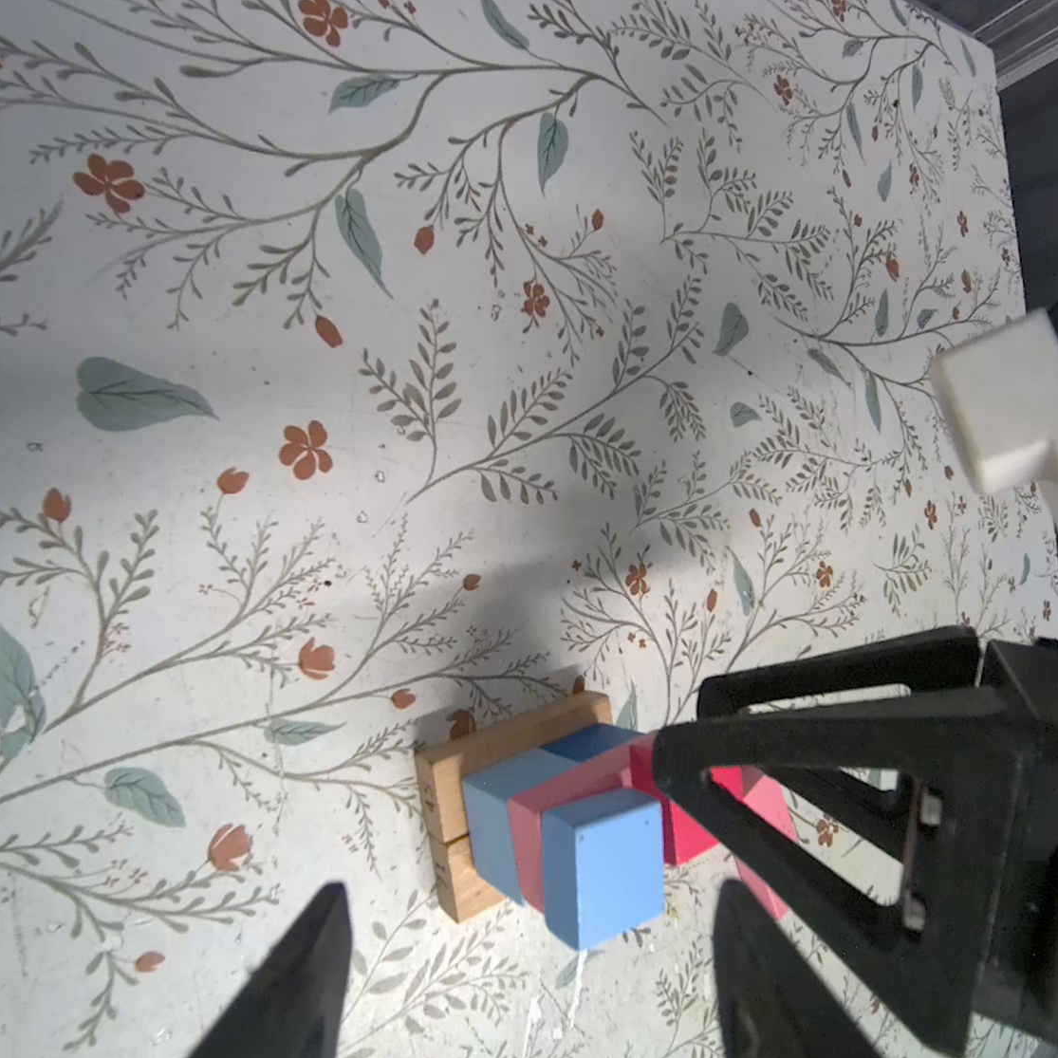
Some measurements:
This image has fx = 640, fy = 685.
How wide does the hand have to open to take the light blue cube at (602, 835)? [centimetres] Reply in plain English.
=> It measures about 3.3 cm.
